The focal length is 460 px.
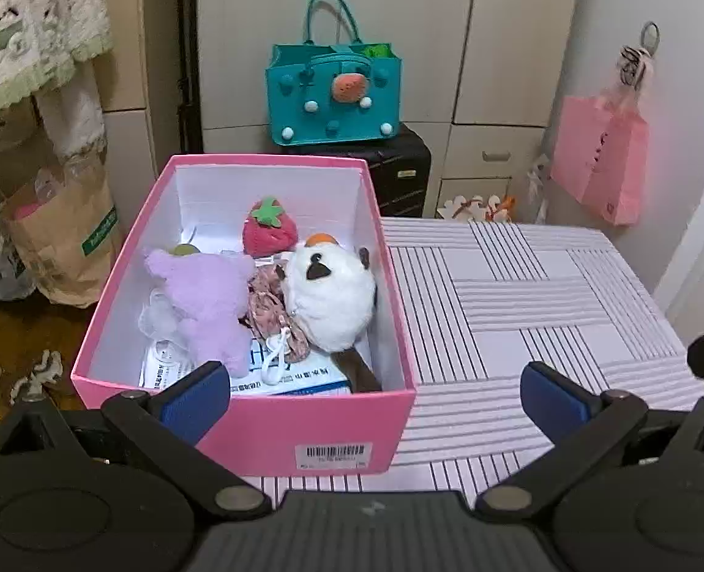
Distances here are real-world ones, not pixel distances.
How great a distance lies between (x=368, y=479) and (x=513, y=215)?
4.081 feet

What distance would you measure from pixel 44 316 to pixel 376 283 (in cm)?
128.1

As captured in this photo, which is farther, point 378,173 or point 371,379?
point 378,173

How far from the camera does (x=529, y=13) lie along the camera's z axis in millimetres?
1017

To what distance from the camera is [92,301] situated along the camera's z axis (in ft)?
3.389

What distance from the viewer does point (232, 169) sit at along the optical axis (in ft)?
1.432

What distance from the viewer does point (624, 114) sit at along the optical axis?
0.871 metres

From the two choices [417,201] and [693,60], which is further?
[417,201]

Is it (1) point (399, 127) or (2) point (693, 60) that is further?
(1) point (399, 127)

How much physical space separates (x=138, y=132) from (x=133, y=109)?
0.234 feet

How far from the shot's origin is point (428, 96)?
45.00 inches

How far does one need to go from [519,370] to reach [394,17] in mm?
937

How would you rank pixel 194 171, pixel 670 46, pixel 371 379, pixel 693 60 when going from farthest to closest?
pixel 670 46
pixel 693 60
pixel 194 171
pixel 371 379

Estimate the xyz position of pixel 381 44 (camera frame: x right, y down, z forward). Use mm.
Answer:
(67, -567, 970)

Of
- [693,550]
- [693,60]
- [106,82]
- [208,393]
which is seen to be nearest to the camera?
[693,550]

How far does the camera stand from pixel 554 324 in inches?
17.35

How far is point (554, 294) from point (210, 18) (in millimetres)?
925

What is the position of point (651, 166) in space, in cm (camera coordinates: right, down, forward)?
(68.9, -26.6, 86.3)

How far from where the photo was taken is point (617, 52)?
0.922 metres

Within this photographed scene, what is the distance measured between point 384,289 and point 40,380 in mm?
1085

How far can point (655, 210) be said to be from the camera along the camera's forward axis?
87.1 cm

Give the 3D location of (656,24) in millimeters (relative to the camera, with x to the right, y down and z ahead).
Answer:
(712, -604, 761)

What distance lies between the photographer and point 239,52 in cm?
95.6
